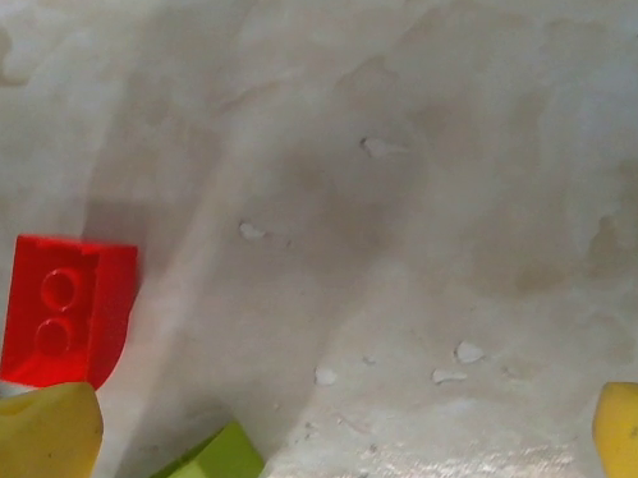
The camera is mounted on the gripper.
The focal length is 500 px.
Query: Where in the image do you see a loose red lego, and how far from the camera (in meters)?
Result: (65, 311), 0.165 m
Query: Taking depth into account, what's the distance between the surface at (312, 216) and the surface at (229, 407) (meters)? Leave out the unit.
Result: 0.072
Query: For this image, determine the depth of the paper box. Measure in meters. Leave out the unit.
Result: No paper box visible.
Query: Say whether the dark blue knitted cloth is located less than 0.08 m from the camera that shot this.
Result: Can't see any dark blue knitted cloth.
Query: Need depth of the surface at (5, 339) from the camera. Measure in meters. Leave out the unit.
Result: 0.167
